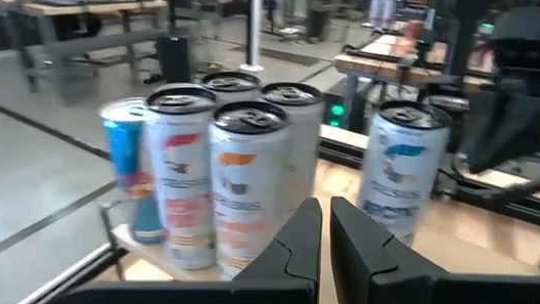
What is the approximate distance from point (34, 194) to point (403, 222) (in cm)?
233.3

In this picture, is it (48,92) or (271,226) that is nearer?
(271,226)

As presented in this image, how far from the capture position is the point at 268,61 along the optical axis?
470.6 cm

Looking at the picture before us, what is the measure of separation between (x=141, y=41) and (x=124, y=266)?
12.056ft

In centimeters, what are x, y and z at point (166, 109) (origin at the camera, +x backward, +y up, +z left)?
(-23.8, 3.0, 7.2)

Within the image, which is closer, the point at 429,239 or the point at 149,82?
the point at 429,239

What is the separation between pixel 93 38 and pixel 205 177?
3.750 m

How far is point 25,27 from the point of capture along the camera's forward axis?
3358mm

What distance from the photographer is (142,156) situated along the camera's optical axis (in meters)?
0.280

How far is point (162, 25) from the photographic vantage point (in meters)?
4.006

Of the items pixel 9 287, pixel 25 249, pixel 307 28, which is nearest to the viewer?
pixel 9 287

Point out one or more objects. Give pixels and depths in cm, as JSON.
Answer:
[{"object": "cans", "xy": [219, 165], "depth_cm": 22.7}]

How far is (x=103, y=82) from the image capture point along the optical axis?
12.654ft

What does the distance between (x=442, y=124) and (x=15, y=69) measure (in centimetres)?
511.7

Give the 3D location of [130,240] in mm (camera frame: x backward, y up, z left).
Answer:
(-336, -88, 138)

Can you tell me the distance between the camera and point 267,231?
25.3 centimetres

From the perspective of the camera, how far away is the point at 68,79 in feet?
11.561

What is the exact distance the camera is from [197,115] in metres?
0.237
